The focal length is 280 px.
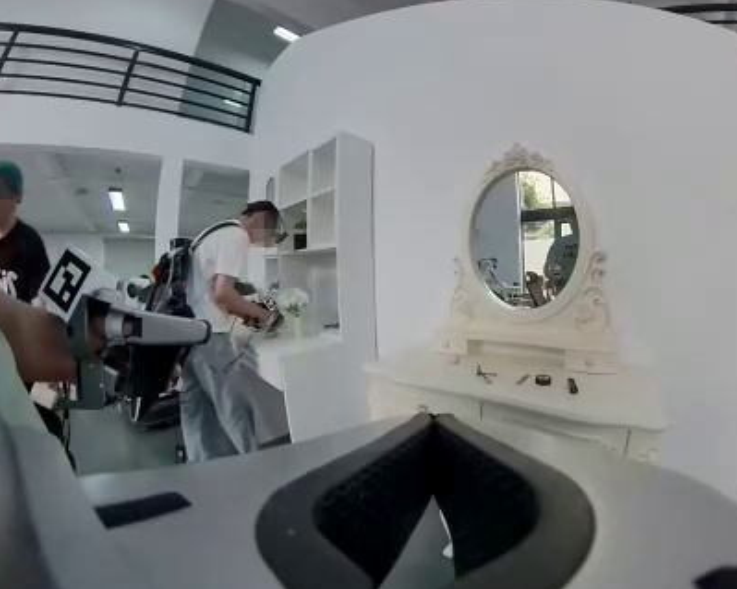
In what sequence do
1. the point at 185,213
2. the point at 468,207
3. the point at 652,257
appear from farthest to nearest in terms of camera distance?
the point at 185,213
the point at 468,207
the point at 652,257

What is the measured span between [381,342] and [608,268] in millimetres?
1242

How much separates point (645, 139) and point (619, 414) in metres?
0.92

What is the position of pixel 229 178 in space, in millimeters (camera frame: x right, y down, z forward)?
(-1737, -1387, 3217)

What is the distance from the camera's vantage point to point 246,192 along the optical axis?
3373mm

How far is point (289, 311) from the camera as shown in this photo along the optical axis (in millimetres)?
1562

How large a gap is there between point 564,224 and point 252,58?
441.2 centimetres

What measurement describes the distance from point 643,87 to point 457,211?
36.44 inches

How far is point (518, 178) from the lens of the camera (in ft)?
3.19

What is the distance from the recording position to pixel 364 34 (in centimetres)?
163.2

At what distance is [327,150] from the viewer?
156.7 cm

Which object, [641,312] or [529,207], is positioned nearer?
[641,312]

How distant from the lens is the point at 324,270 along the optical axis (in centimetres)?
198.4

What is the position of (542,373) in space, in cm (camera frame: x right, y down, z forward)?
(56.3, 27.3, 78.9)

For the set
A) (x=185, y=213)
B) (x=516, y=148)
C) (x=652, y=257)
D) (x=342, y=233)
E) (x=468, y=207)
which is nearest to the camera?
(x=652, y=257)

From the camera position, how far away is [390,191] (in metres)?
1.51

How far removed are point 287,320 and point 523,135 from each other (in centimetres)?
153.2

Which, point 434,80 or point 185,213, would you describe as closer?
point 434,80

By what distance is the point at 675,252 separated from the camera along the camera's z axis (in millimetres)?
561

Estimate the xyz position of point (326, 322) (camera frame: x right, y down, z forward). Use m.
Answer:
(-0.300, 0.194, 1.984)

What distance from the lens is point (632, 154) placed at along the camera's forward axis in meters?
0.62

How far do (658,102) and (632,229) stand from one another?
0.50m

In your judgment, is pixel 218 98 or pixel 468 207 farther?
pixel 218 98
